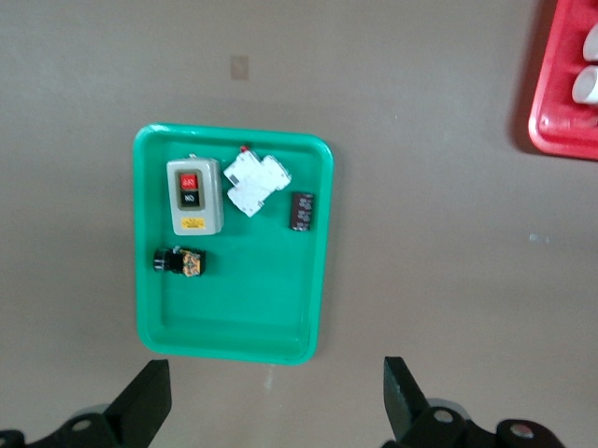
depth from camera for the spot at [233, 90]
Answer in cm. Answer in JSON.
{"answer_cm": 47.8}

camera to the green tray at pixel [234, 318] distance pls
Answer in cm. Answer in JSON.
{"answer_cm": 55.3}

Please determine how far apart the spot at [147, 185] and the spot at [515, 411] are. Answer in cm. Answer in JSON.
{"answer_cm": 65.9}

